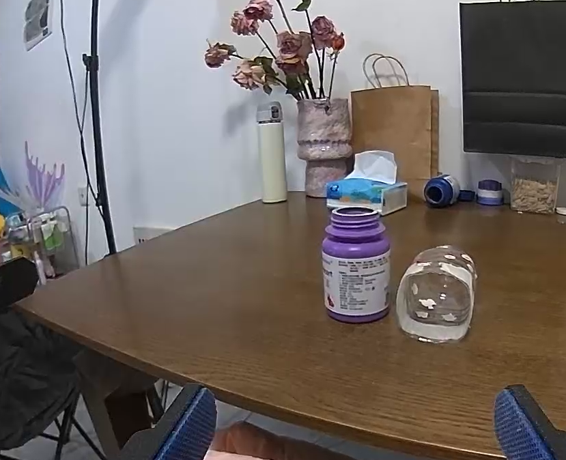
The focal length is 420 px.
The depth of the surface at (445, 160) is 94 cm.
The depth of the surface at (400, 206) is 83 cm.
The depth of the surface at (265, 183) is 100 cm.
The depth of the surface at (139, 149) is 152 cm.
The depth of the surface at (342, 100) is 96 cm.
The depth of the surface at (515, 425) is 8 cm.
